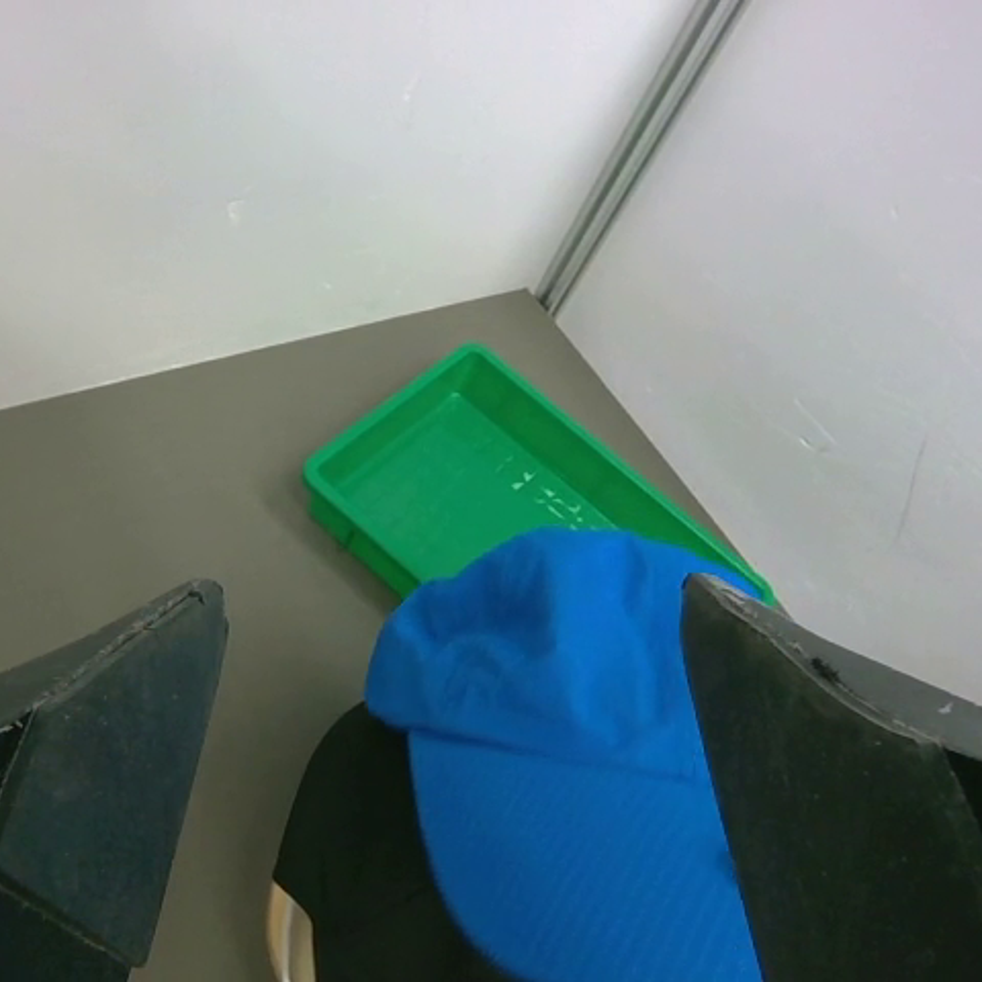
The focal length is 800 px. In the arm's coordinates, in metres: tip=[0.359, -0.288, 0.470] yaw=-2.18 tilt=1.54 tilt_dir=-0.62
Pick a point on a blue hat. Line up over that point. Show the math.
Blue hat: pixel (530, 680)
Going straight down, the gripper lands at: (218, 952)
Gap right in the image ~ 0.069 m
Gap up in the image ~ 0.044 m
Image right, in the arm's axes = (cos(yaw), sin(yaw)) = (cos(-2.18), sin(-2.18)) = (-0.572, -0.820)
Image up, in the arm's axes = (-sin(yaw), cos(yaw)) = (0.820, -0.572)
Move = gap right * image right + gap up * image up = 0.069 * (-0.572, -0.820) + 0.044 * (0.820, -0.572) = (-0.003, -0.082) m
New position = tip + move = (0.359, -0.288) + (-0.003, -0.082) = (0.356, -0.370) m
Length of the move = sqrt((-0.003)**2 + (-0.082)**2) = 0.082 m
Lined up before the move (within 0.02 m)? 0.082 >= 0.02, so no
